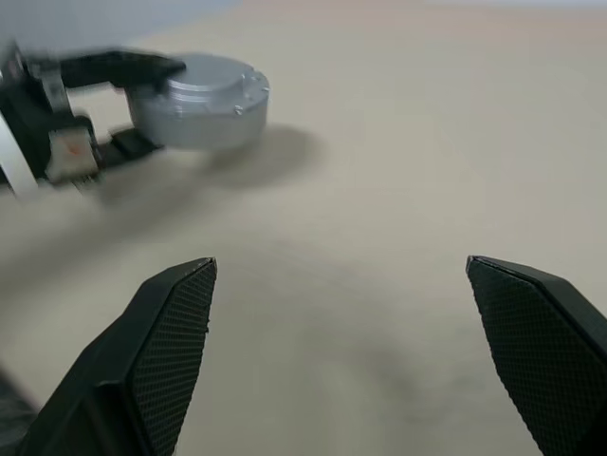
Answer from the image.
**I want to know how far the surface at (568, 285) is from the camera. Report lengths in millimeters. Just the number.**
75

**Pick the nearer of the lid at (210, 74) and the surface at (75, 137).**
surface at (75, 137)

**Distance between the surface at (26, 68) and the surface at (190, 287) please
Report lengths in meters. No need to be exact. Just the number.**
0.18

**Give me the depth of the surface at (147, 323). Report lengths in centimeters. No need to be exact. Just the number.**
7

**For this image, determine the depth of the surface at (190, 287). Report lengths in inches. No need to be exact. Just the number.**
3

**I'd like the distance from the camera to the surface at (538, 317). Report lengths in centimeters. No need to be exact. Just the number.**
7

